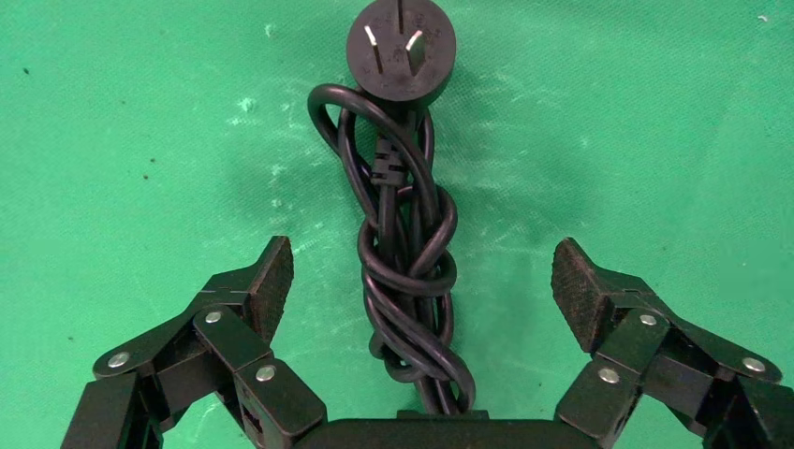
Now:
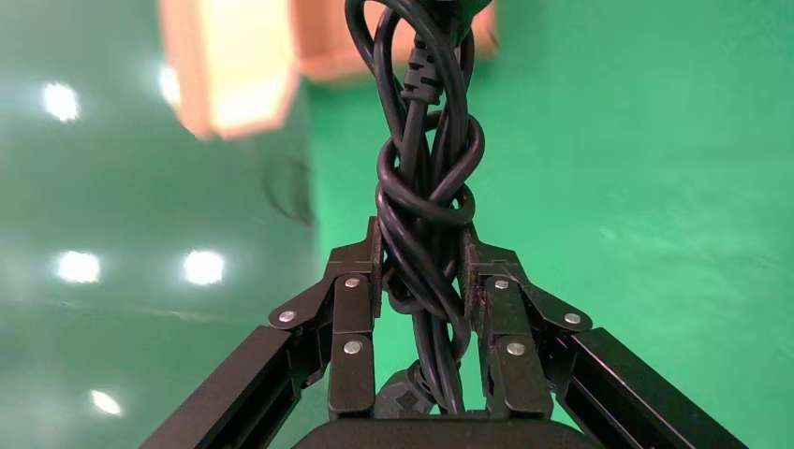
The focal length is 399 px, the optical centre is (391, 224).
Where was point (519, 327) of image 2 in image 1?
on the gripper
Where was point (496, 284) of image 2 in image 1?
on the gripper
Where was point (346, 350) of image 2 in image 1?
on the gripper
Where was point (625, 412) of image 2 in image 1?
on the gripper
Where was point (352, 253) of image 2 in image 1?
on the gripper
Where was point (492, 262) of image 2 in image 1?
on the gripper
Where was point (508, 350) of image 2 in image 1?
on the gripper
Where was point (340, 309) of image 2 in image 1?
on the gripper
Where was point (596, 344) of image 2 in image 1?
on the gripper
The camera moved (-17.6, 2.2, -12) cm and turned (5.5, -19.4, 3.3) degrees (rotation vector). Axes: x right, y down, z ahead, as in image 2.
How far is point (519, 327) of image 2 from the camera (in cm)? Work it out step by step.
In image 1: it moves with the camera, so can't triangulate
Depth: about 10.0 cm
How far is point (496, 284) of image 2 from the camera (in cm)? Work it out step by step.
In image 1: it moves with the camera, so can't triangulate
Depth: about 11.8 cm
